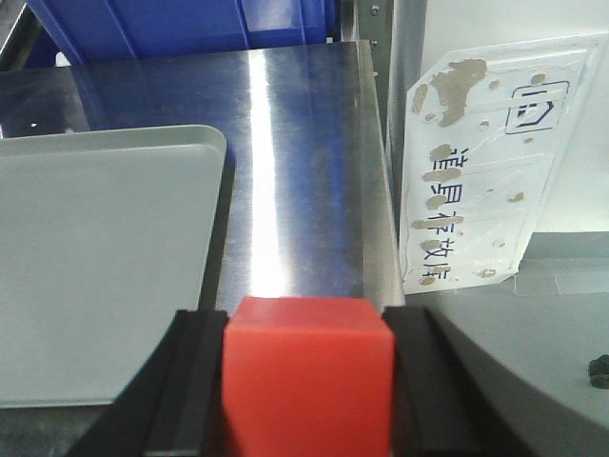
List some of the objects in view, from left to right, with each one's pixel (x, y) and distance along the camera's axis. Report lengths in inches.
- blue plastic bin: [86, 30]; 21.1 in
- gray tray: [104, 235]; 14.4 in
- white plastic sign: [488, 129]; 32.7 in

